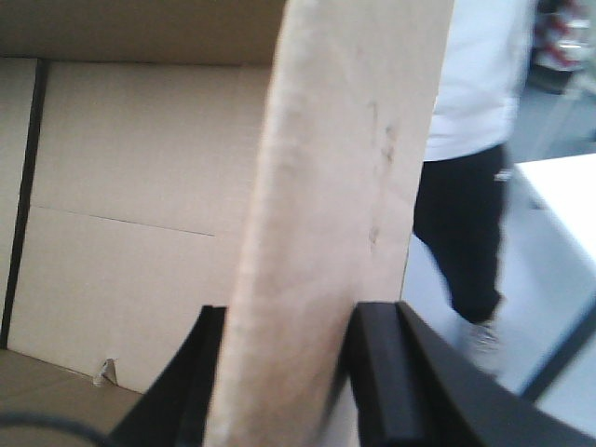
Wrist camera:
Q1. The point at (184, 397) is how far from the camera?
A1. approximately 8 centimeters

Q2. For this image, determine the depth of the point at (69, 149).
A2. approximately 39 centimeters

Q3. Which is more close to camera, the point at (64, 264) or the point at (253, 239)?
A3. the point at (253, 239)

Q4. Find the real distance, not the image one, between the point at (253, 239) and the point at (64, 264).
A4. approximately 37 centimeters

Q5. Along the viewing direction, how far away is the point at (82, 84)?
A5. approximately 39 centimeters

